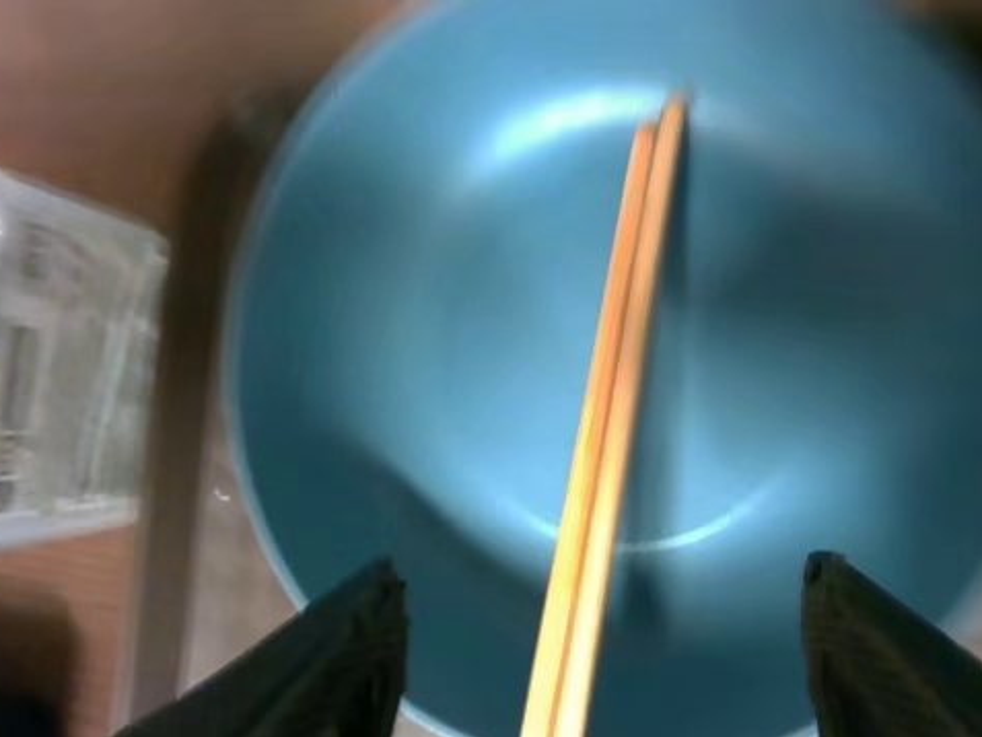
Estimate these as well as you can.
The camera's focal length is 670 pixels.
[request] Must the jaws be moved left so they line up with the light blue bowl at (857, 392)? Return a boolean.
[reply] false
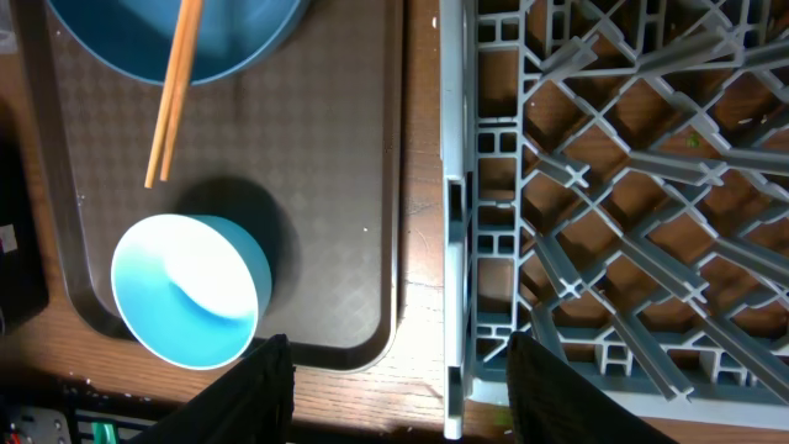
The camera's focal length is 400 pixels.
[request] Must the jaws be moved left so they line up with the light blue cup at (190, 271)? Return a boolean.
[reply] true
